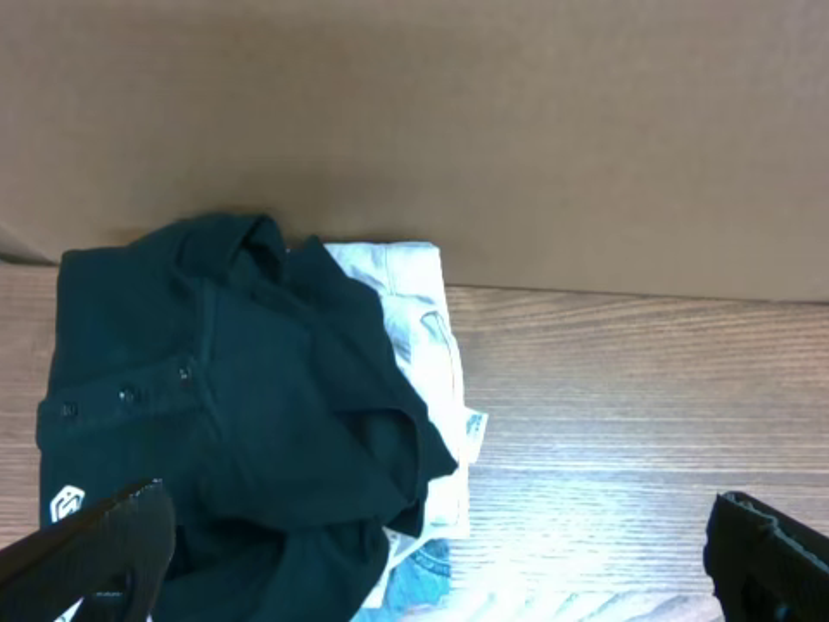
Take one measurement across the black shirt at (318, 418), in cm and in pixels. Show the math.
Real size ≈ 27.2 cm
Endpoints: (38, 418), (480, 418)
Size in pixels = 480 − 38 = 442 px
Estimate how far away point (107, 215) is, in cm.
41.3
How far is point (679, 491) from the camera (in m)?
0.456
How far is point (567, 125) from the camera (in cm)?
30.8
